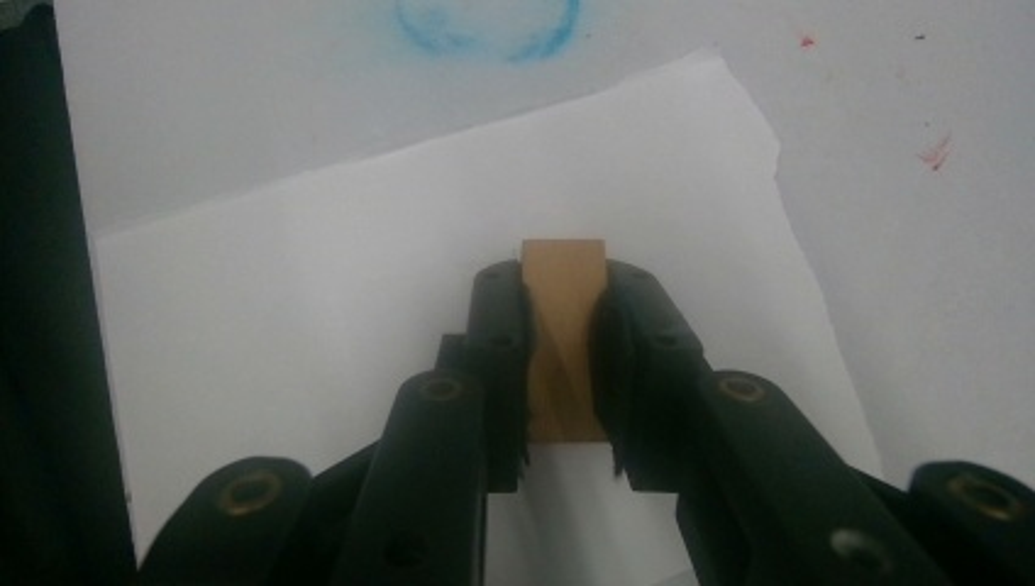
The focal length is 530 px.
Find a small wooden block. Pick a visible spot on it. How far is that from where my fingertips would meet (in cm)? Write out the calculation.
Where the fingertips would meet: pixel (558, 323), depth ≈ 11.2 cm
Small wooden block: pixel (562, 333), depth ≈ 9.3 cm
Ahead = object depth - fingertip depth = 9.3 - 11.2 = -1.9 cm
Right of the fingertips ≈ -0.1 cm
Down from the fingertips ≈ 0.1 cm
Straight-line distance = √(ahead² + right² + down²) = √((-1.9)² + (-0.1)² + 0.1²) = 1.9 cm
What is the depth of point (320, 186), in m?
0.122
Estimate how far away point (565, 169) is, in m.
0.125
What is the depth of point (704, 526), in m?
0.069
